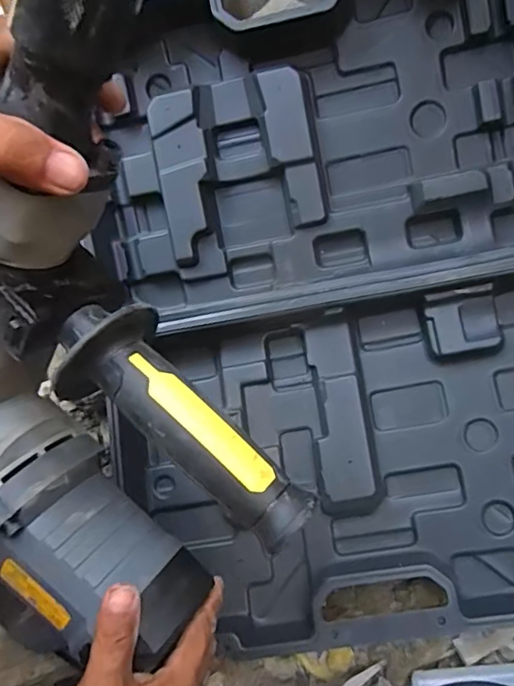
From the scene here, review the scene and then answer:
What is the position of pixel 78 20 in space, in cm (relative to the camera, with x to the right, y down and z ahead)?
(-6.8, -12.5, 21.1)

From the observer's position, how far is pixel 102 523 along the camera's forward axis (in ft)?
1.157

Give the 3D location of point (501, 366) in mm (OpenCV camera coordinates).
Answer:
(281, 27, 560)

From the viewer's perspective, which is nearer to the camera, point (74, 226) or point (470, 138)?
point (74, 226)

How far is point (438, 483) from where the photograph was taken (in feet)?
1.804

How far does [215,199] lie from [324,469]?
1.106 ft

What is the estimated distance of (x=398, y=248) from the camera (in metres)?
0.585

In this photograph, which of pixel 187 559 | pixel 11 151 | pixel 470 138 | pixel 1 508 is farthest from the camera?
pixel 470 138

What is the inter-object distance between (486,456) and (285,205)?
1.200ft

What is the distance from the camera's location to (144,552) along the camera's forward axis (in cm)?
35.1

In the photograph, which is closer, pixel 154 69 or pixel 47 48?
pixel 47 48

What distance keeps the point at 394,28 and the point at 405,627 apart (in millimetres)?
645

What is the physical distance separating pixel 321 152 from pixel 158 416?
0.449 m

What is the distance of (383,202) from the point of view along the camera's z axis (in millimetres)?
596

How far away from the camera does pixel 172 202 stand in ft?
2.046

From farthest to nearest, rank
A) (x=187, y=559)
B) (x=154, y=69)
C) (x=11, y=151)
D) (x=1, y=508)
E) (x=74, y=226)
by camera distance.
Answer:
(x=154, y=69), (x=187, y=559), (x=1, y=508), (x=74, y=226), (x=11, y=151)

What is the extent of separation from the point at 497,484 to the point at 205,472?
0.413 metres

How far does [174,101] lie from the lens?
2.004ft

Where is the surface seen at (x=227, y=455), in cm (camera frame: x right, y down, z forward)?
(-1.3, 5.5, 25.2)

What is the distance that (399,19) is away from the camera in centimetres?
58.3

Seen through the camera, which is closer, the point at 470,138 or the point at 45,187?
the point at 45,187

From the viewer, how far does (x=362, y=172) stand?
1.972ft

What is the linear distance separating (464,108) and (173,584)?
22.24 inches
